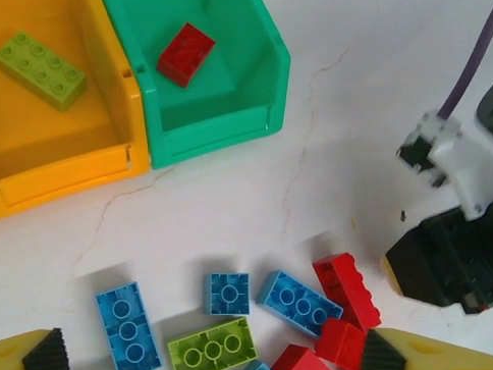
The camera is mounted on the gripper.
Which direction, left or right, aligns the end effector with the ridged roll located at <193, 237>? no ridged roll in view
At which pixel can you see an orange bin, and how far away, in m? <52, 165>, 0.28 m
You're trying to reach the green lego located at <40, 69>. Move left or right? left
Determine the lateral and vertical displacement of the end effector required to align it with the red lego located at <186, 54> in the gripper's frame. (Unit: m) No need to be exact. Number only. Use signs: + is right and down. (-0.02, -0.04)
